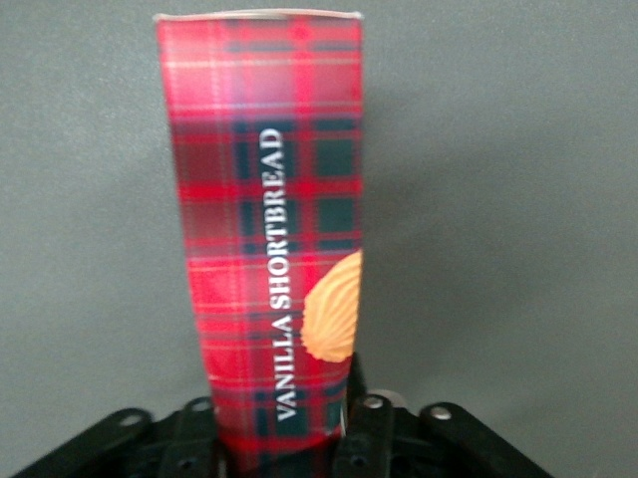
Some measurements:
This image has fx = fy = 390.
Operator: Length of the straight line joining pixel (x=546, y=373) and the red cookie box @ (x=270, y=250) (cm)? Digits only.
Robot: 21.3
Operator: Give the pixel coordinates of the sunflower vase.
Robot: no sunflower vase in this image
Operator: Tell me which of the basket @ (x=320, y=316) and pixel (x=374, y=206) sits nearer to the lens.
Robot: not visible
